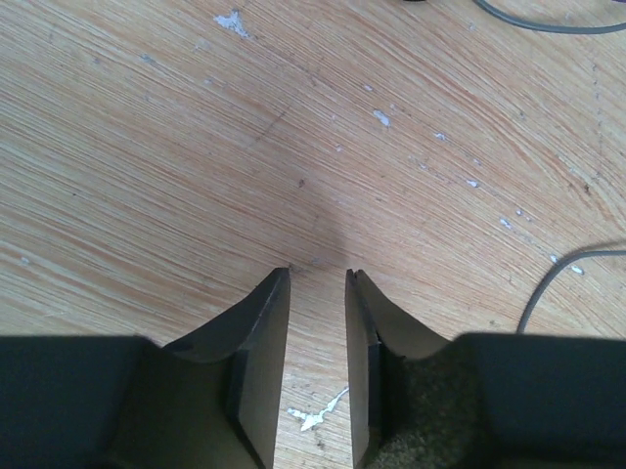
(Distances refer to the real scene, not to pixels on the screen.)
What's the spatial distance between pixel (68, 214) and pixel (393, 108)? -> 129 mm
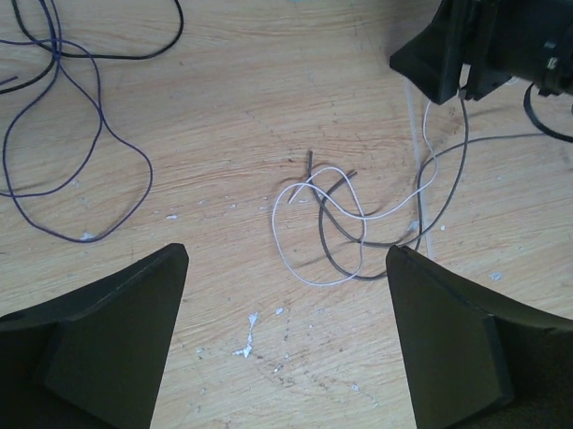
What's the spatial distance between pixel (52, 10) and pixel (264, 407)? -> 374 mm
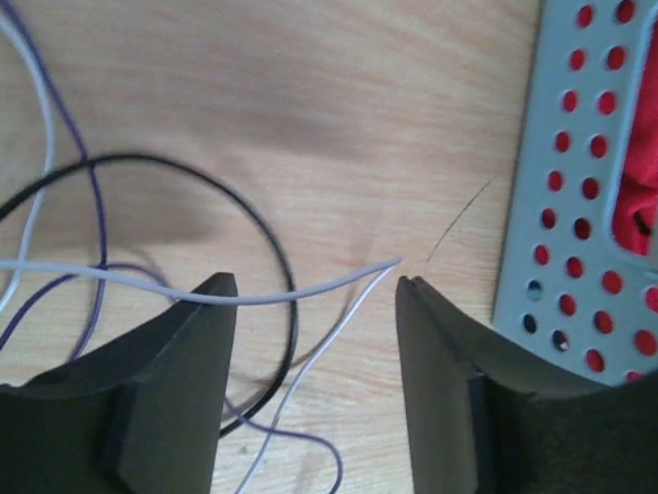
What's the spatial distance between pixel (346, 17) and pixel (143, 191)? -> 83 mm
